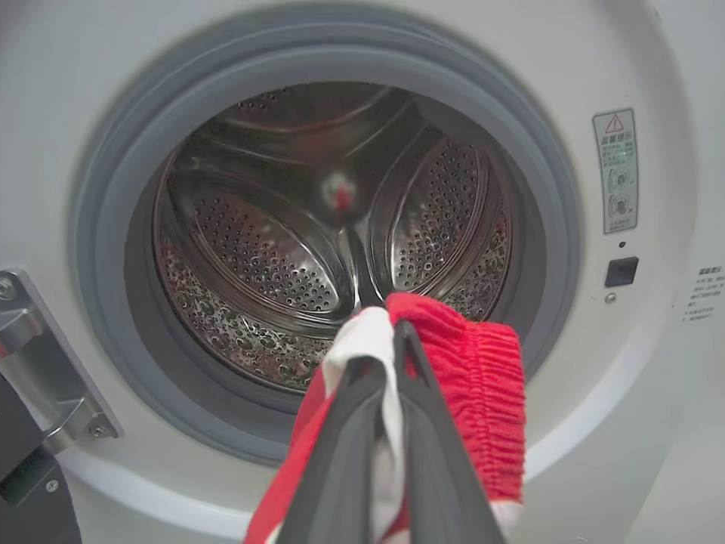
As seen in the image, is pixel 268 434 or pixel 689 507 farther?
pixel 689 507

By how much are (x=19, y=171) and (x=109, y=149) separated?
0.04 meters

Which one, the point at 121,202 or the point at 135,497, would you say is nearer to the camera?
the point at 121,202

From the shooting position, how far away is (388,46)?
175 millimetres

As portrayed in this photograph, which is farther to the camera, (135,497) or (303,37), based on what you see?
(135,497)

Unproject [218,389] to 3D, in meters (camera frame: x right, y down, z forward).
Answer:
(-0.108, 0.089, 0.281)

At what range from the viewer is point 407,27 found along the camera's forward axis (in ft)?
0.55

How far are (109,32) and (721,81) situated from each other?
0.29 metres

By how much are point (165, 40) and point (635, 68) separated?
0.737ft

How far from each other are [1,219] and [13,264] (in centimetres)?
2.5

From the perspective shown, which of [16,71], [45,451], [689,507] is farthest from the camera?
[689,507]

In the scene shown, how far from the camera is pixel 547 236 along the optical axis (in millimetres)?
218

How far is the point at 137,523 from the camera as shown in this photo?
0.28 meters

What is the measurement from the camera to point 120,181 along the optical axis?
0.19m

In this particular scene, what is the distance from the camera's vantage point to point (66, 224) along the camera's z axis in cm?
19.3

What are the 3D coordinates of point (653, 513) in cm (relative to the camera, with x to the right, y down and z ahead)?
(47.0, 39.0, 53.2)

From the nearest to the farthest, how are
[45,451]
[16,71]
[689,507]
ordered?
[16,71], [45,451], [689,507]

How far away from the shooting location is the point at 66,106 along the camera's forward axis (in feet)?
0.55

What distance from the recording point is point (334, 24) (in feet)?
0.54

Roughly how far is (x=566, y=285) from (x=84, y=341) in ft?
0.99

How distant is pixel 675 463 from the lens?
0.61 metres

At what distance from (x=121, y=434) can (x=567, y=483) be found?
385 mm

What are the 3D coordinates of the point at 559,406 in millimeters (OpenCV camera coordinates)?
(160, 109, 284)
